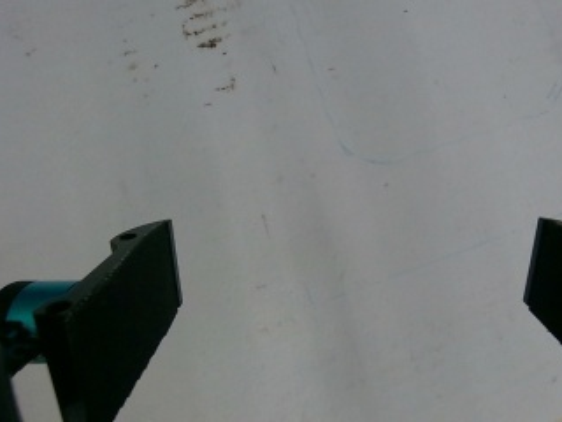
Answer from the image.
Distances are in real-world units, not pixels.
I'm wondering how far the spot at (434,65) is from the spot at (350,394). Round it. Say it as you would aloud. Twenty-three centimetres
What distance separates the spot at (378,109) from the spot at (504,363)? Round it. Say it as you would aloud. Nineteen centimetres
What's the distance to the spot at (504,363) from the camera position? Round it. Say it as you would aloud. Twenty-four centimetres
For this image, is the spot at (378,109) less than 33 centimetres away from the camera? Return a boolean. True
